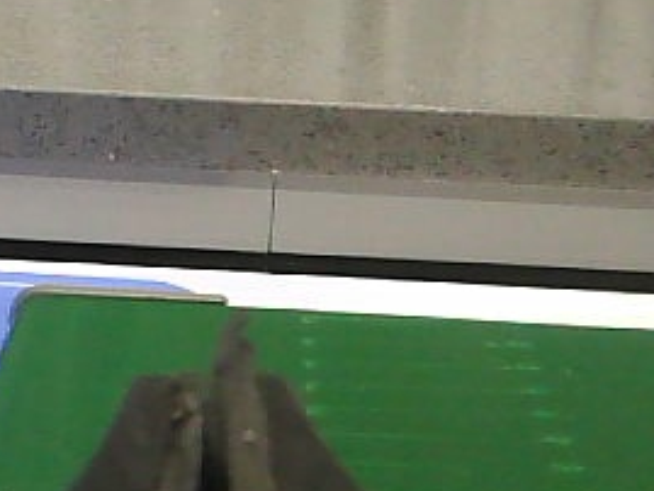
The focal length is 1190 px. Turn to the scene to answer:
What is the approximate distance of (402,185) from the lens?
24.59 inches

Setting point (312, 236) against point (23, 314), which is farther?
point (312, 236)

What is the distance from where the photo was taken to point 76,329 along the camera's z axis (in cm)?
42.0

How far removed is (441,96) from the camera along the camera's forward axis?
2.054 ft

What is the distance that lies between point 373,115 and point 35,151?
17.5 cm

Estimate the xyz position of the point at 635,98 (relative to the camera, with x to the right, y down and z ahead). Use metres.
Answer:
(0.161, -0.078, 0.642)

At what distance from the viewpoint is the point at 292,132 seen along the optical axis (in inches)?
23.82

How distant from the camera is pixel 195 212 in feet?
2.068

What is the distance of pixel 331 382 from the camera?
15.98 inches

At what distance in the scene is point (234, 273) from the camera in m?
0.635

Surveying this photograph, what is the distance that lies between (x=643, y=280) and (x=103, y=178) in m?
0.291

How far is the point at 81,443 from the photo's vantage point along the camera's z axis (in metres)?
0.360

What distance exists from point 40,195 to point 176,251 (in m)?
0.080

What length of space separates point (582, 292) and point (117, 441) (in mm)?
559

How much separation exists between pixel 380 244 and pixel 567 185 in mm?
100

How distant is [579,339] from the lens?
1.467ft

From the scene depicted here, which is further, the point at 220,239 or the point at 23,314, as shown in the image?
the point at 220,239

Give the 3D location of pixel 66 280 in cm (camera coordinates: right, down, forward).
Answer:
(-12.7, 1.7, 57.3)

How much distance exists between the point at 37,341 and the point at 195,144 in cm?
21.7

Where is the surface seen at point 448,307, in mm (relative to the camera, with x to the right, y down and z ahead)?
(61, 31, 615)
